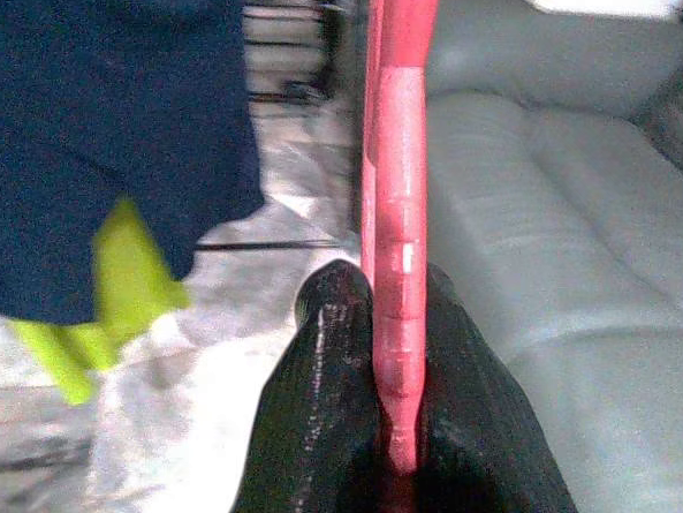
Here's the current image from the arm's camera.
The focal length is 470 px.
How far does the camera sit from pixel (611, 315)? Round it. Approximately 0.58 metres.
Along the viewing direction, how far away is pixel (573, 325)? Round it. 0.56 metres.
How far away does pixel (106, 472) sit from the point where this was shot? Round it. I'd estimate 0.82 metres.
Need to know the nearer one: pixel (568, 330) or pixel (608, 46). Pretty sure it's pixel (568, 330).
